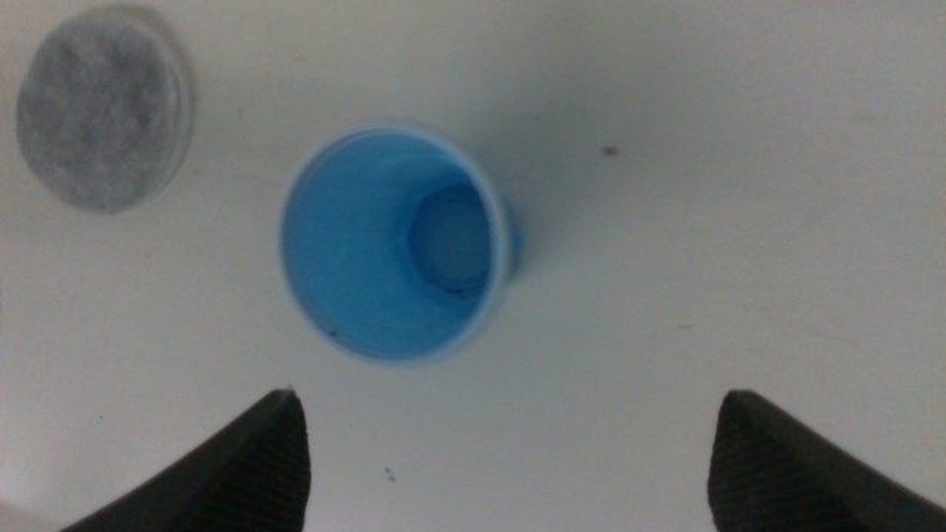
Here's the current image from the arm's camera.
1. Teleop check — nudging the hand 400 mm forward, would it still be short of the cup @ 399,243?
No.
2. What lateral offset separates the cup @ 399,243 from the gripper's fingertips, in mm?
About 34 mm left, I think.
